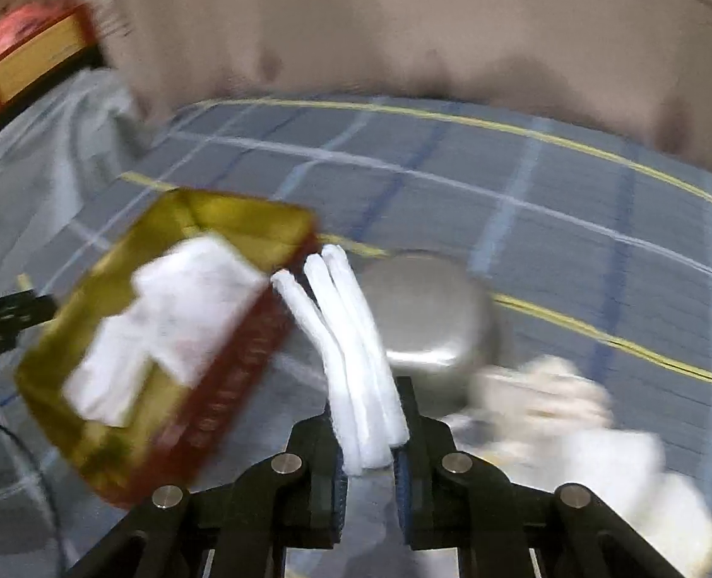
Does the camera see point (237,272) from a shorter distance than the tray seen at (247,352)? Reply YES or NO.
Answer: NO.
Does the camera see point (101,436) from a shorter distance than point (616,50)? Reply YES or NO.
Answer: YES.
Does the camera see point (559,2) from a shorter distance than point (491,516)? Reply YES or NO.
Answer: NO.
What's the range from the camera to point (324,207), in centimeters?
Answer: 34.9
